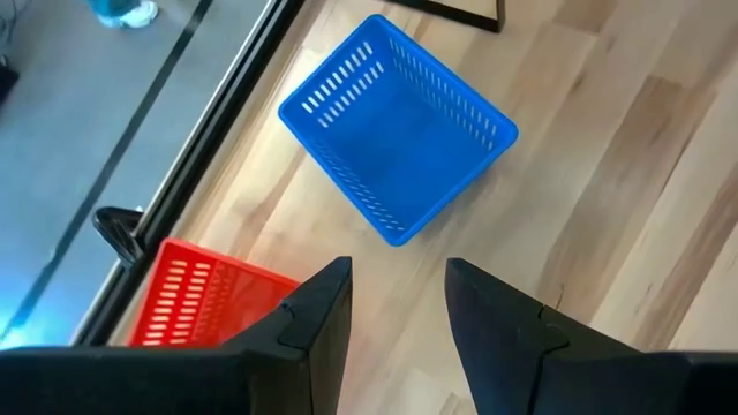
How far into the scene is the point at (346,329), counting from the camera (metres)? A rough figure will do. Approx. 0.09 metres
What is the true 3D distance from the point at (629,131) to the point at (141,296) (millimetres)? Approx. 461 millimetres
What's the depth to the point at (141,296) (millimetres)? Approx. 377 millimetres
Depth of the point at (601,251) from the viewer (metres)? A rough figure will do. Approx. 0.26 metres
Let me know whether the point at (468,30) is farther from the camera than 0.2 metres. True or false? True
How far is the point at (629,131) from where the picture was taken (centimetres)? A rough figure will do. Approx. 27 centimetres
